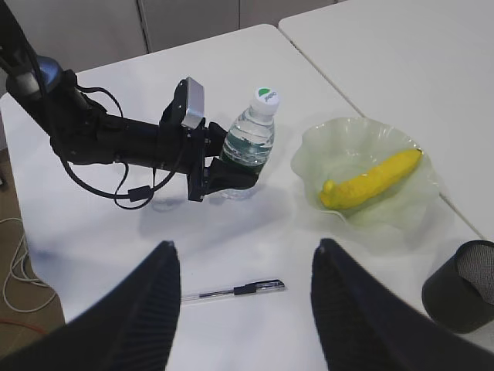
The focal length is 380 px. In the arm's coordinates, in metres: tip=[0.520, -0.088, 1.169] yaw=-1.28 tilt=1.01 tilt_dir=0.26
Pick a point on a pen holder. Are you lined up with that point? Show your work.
Pen holder: at (463, 286)
Going straight down, the gripper lands: below the image
Error right in the image: about 0.260 m
Error up in the image: about 0.074 m
Image right, in the arm's axes = (cos(yaw), sin(yaw)) = (cos(-1.28), sin(-1.28)) = (0.287, -0.958)
Image up, in the arm's axes = (-sin(yaw), cos(yaw)) = (0.958, 0.287)
Move = error right * image right + error up * image up = 0.260 * (0.287, -0.958) + 0.074 * (0.958, 0.287) = (0.146, -0.228) m
New position = tip + move = (0.520, -0.088) + (0.146, -0.228) = (0.666, -0.316) m
Length of the move = sqrt(0.146^2 + (-0.228)^2) = 0.271 m
Lined up (within 0.02 m)? 0.271 >= 0.02, so no
